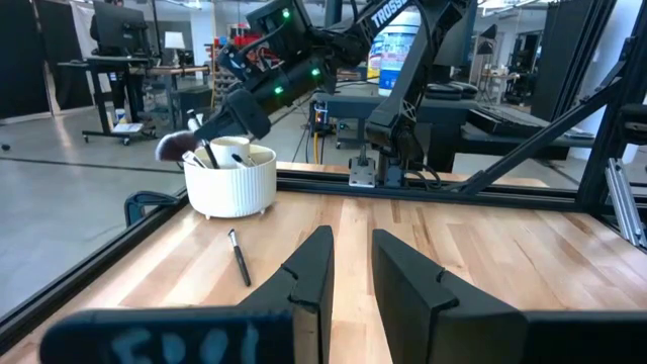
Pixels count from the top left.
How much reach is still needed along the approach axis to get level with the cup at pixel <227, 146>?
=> 39.8 cm.
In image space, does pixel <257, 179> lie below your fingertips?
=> No.
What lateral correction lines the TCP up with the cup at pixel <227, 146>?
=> 16.4 cm left.
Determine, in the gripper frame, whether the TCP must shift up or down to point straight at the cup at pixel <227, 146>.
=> Down.
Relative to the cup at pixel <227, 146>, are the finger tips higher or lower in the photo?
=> Lower.
